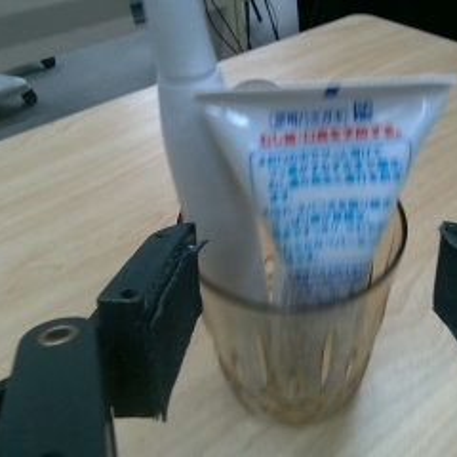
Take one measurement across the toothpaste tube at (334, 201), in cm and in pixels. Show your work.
Real size ≈ 6.7 cm
Endpoints: (327, 85), (341, 298)
Size in the image = √((341 - 327)² + (298 - 85)²) = 213 px
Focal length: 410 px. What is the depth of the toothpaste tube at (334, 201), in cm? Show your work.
Depth = focal length × real size / size in the image = 410 × 6.7 / 213 = 12.9 cm
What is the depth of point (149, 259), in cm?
8.3
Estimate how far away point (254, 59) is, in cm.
47.5
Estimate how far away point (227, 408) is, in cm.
19.6
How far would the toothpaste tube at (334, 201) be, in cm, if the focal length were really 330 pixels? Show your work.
Depth = focal length × real size / size in the image = 330 × 6.7 / 213 = 10.4 cm
